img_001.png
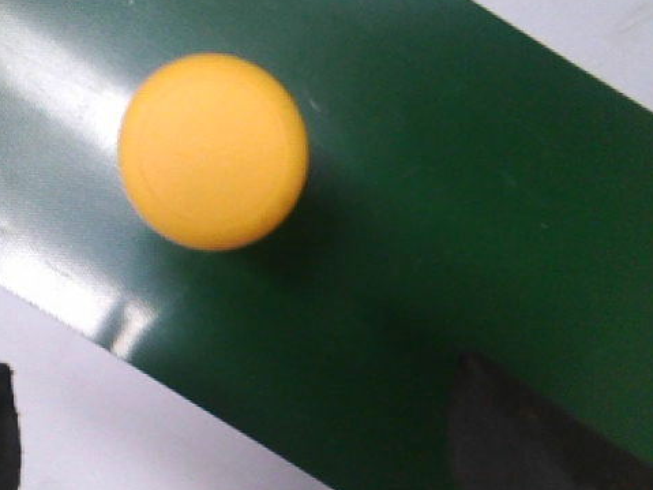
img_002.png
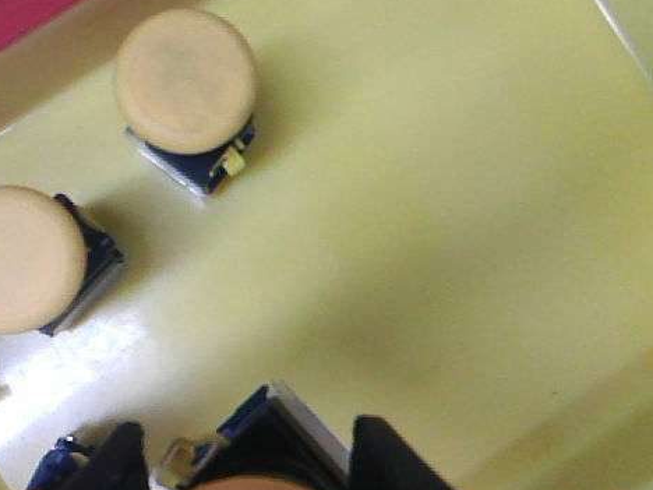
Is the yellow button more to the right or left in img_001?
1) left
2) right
1
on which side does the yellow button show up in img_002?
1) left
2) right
1
